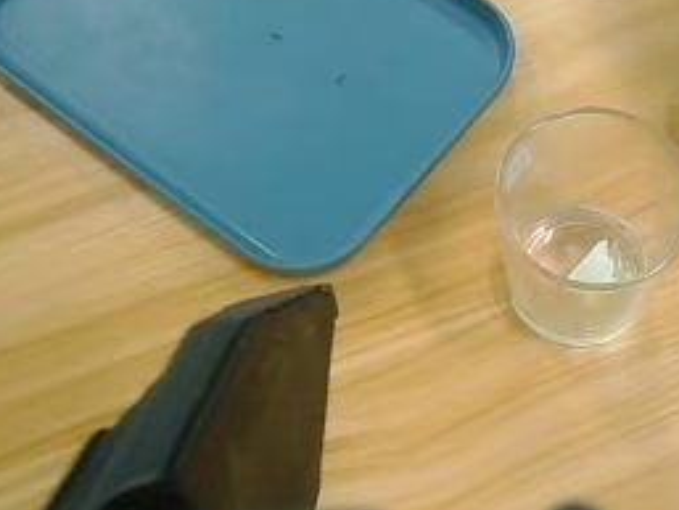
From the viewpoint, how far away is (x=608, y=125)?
11.42 inches

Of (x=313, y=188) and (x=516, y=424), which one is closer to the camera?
(x=516, y=424)

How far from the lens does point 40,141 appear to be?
0.42 m

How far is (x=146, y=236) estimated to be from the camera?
39.1 cm

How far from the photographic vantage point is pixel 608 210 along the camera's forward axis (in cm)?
34.7

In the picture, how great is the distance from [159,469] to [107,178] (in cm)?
34.1

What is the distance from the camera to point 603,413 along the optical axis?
317 millimetres

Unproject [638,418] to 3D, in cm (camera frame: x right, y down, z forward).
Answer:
(12.5, 6.9, 31.3)

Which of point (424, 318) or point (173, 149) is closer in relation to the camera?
point (424, 318)

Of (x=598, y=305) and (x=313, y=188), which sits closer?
(x=598, y=305)

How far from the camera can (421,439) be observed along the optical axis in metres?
0.33

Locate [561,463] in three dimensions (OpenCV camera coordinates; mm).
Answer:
(90, 87, 313)

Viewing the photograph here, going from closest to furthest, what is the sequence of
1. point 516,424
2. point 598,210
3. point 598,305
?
point 598,305 → point 516,424 → point 598,210

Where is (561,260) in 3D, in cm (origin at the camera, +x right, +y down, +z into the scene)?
(9.8, 0.1, 34.7)

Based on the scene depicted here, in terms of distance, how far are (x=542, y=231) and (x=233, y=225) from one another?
0.14 m

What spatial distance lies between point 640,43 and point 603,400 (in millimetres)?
183

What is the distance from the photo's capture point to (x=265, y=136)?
0.40 meters

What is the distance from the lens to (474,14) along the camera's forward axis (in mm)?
402

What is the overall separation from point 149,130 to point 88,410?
133mm

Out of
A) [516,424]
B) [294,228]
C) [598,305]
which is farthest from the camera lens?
[294,228]

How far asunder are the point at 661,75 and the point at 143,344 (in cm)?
27.1

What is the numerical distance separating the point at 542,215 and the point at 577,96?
0.229ft

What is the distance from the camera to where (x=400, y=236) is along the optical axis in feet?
1.21
